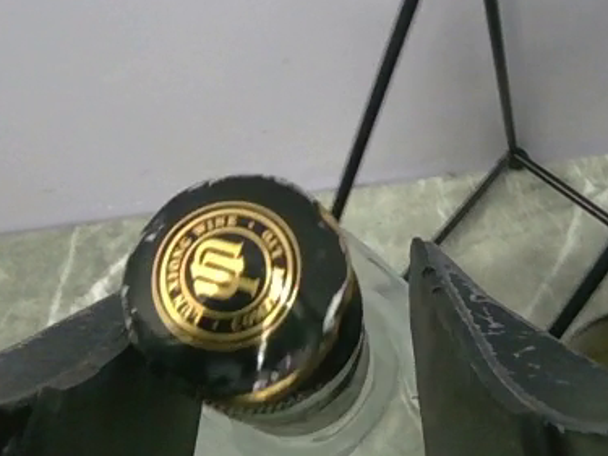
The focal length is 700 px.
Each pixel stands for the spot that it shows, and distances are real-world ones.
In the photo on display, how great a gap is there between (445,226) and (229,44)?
156 millimetres

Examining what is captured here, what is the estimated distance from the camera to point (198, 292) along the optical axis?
92 mm

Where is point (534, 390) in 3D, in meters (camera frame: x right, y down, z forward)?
(0.024, 0.017, 0.073)

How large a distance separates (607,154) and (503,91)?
0.314ft

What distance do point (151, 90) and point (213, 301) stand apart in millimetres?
228

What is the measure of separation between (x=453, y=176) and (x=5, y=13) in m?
0.23

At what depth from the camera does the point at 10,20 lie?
0.26 metres

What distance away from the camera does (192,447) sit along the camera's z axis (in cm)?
12.7

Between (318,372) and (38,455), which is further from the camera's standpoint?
(318,372)

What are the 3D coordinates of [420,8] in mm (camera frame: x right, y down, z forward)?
(42, -79, 244)

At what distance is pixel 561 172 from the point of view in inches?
13.88

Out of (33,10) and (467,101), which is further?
(467,101)

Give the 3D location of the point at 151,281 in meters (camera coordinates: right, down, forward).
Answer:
(-0.020, 0.007, 0.093)

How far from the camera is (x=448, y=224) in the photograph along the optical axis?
0.36 metres

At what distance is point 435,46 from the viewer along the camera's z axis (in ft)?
0.87

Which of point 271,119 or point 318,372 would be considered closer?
point 318,372

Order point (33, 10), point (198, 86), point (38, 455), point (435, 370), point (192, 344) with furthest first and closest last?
1. point (198, 86)
2. point (33, 10)
3. point (435, 370)
4. point (192, 344)
5. point (38, 455)

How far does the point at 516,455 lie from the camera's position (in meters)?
0.06

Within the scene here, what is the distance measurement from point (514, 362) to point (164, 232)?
4.9 centimetres

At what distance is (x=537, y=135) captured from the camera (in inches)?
13.09

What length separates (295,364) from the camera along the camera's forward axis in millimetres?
93

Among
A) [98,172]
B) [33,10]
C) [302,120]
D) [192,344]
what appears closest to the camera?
[192,344]
